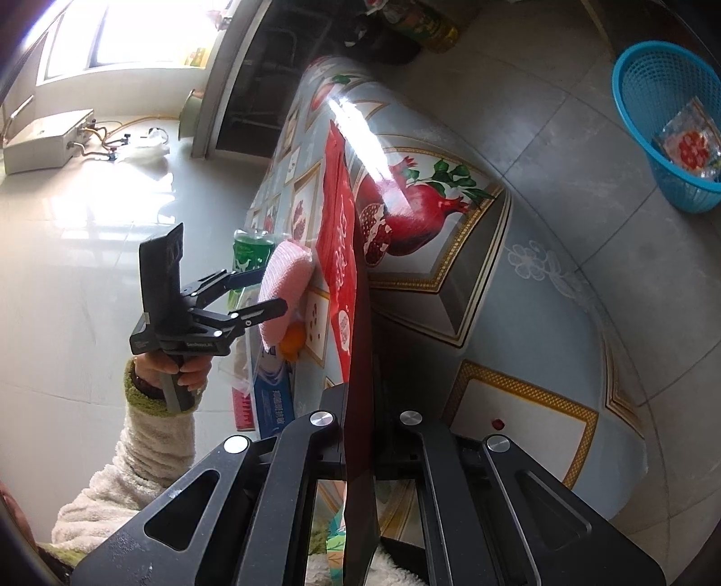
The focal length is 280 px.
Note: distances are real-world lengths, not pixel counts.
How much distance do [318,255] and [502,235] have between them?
17.8cm

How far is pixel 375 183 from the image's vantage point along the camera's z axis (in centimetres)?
17.8

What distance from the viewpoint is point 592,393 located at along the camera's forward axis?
80mm

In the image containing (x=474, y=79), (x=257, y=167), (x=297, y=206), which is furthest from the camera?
(x=257, y=167)

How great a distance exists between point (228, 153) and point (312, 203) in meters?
1.138

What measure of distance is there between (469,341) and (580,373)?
52mm

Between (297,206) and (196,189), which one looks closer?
(297,206)

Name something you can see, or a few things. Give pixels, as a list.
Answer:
- blue basket (649, 104)
- wrapper (689, 144)

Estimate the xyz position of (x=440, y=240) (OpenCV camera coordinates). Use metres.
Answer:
(0.035, -0.028, 0.134)

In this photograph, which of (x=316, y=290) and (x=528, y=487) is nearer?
(x=528, y=487)

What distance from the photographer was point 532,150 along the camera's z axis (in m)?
0.500

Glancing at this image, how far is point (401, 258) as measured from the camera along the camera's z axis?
14.7 centimetres

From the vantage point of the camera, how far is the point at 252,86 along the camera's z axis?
3.663 ft

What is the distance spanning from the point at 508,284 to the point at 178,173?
4.114ft

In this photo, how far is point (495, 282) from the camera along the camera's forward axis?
0.113 meters

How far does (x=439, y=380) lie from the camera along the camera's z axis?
4.59 inches

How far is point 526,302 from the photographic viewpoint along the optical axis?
0.344 feet

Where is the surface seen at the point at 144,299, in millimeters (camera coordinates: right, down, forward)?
(-194, 3, 181)
